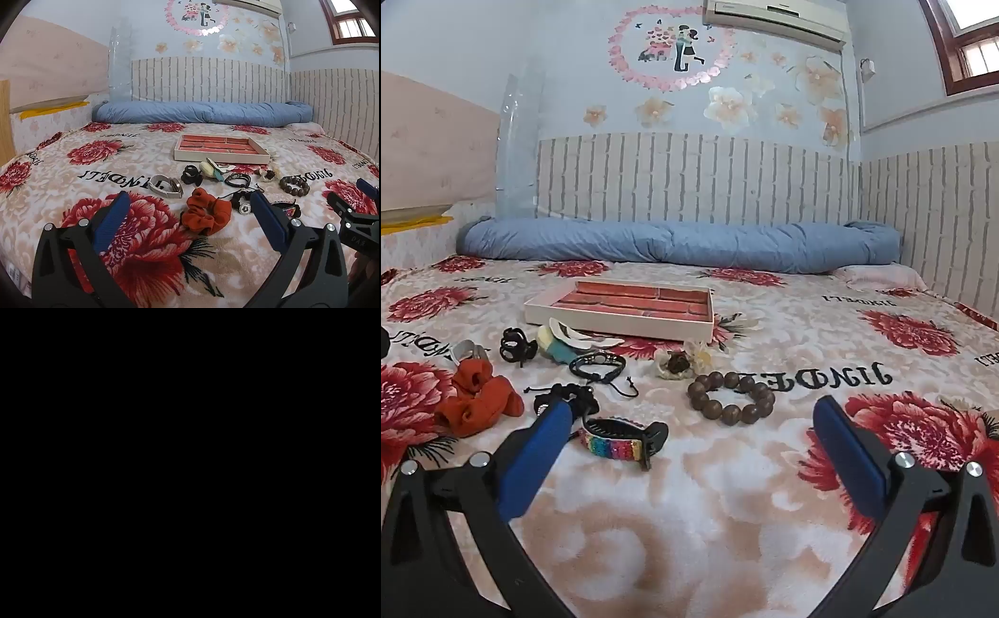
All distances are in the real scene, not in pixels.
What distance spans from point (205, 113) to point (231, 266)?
101.4 cm

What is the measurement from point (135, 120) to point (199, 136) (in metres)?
0.62

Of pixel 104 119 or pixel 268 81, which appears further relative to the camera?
pixel 268 81

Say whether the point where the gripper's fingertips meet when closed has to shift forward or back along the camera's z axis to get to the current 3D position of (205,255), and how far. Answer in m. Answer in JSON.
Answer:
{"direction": "forward", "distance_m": 0.034}

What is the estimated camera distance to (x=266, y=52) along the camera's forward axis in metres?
1.21

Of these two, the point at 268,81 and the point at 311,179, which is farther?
the point at 268,81

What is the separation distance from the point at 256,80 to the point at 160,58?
1038 millimetres

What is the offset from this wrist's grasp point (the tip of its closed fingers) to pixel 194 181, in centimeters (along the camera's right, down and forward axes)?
(1.2, 3.9, 22.2)

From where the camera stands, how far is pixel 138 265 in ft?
0.46

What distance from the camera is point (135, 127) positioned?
0.95 m

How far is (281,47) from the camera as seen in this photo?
1154 millimetres

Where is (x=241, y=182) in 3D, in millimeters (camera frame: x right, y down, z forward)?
(135, 83, 358)

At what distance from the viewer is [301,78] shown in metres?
1.10

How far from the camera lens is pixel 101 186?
0.999ft

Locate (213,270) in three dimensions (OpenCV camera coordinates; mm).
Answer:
(31, 154, 139)

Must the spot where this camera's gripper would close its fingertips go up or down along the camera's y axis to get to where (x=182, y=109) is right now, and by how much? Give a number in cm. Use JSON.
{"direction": "up", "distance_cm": 34.4}

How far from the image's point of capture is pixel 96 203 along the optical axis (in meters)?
0.24

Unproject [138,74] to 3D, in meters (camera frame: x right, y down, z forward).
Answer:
(-0.531, -0.794, 1.314)

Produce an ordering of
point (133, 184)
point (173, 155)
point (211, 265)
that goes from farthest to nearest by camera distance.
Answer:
point (173, 155), point (133, 184), point (211, 265)

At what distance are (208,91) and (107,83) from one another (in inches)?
41.40

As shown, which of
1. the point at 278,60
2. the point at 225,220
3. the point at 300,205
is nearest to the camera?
the point at 225,220

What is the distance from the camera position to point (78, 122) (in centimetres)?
85.7

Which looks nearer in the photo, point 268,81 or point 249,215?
point 249,215

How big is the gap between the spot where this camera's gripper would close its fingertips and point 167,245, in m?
0.12

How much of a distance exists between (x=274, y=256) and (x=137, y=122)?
111.1 cm

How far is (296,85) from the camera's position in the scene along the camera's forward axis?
1.21 m

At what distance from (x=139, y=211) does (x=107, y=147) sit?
1.385 feet
